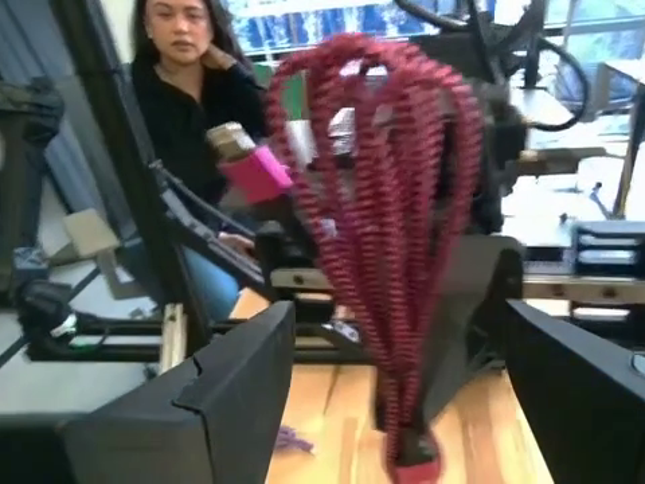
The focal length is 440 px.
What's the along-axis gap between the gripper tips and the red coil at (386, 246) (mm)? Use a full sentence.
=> In the pointing direction, the distance still to close between the jaws and the red coil at (386, 246) is 7 millimetres.
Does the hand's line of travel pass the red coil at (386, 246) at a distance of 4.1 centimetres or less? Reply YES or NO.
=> YES
